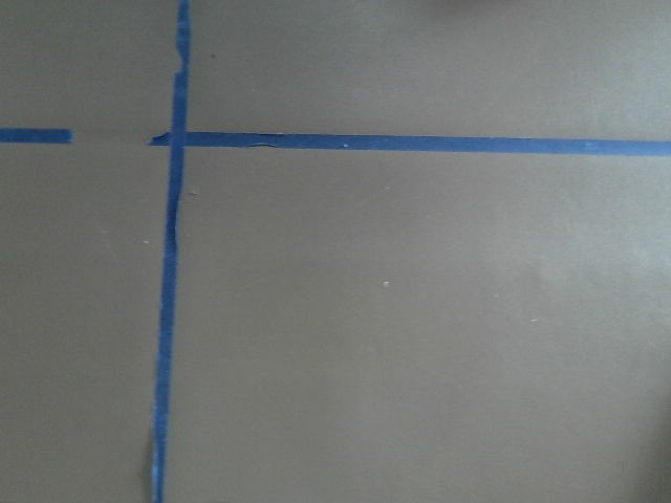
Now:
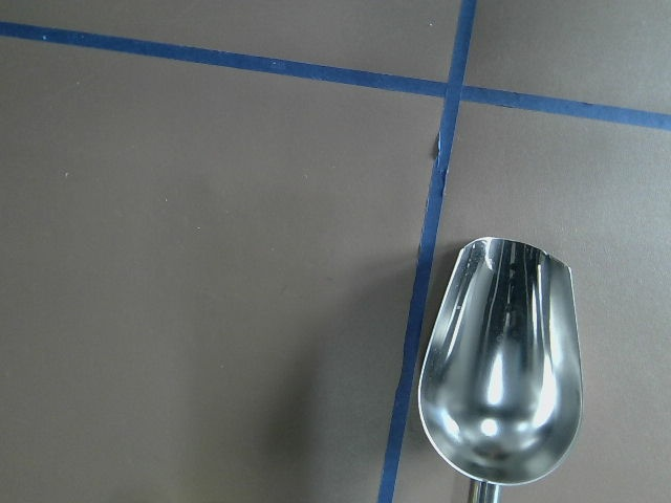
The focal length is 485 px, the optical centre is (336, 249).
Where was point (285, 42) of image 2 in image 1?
[597, 123]
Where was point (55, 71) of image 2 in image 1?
[360, 178]
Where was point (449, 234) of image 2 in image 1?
out of view
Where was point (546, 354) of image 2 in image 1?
out of view
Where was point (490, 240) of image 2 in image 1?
out of view
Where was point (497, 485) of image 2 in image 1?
out of view
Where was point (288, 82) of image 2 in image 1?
[605, 161]
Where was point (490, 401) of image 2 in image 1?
out of view
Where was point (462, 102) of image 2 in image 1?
out of view
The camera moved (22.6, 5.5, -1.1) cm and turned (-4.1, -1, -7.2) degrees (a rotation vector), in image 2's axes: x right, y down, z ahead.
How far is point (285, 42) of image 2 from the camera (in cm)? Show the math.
In image 1: (597, 123)
Lens distortion: small
Corrected for the turn = (597, 123) rotated by (4.1, 1, 7.2) degrees = (630, 119)
Disparity in x = 630 - 285 = 345 px
Pixels from centre = 630 - 336 = 294 px
Depth = (focal length × move right - pixels from centre × move ahead) / disparity = (485 × 22.6 - 294 × (-1.1)) / 345 = (10961 - (-323.4)) / 345 = 11284.4 / 345 = 32.7 cm
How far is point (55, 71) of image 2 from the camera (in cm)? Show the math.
In image 1: (360, 178)
Lens distortion: small
Corrected for the turn = (360, 178) rotated by (4.1, 1, 7.2) degrees = (380, 146)
Disparity in x = 380 - 55 = 325 px
Pixels from centre = 380 - 336 = 44 px
Depth = (focal length × move right - pixels from centre × move ahead) / disparity = (485 × 22.6 - 44 × (-1.1)) / 325 = (10961 - (-48.4)) / 325 = 11009.4 / 325 = 33.9 cm
